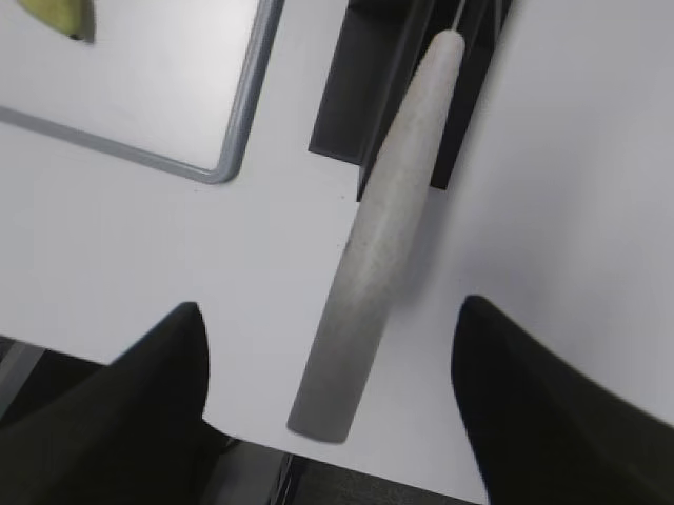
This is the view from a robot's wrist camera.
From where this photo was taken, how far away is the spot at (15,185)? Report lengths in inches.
11.5 inches.
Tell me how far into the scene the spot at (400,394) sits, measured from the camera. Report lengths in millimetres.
Maybe 312 millimetres.
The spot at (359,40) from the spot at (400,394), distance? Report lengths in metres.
0.203 metres
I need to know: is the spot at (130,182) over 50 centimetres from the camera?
nope
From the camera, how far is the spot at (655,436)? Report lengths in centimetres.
6.9 centimetres from the camera.
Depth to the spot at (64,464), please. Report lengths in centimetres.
Its depth is about 6.2 centimetres.
